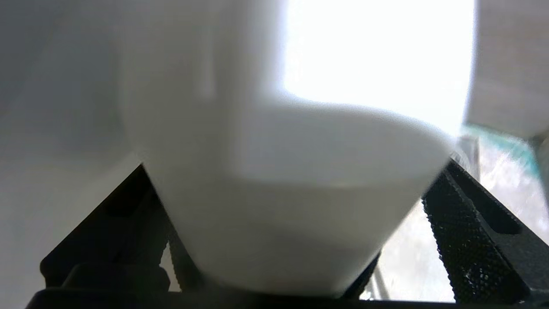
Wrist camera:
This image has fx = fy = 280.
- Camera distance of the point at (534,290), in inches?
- Around 2.4 inches.
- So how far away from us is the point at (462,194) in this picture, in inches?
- Around 3.4 inches.
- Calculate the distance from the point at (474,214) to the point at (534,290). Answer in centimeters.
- Around 2.3 centimeters.
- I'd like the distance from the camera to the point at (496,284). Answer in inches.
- Around 2.7 inches.
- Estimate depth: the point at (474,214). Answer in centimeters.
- Around 8.0 centimeters.
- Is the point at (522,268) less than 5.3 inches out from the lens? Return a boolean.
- True
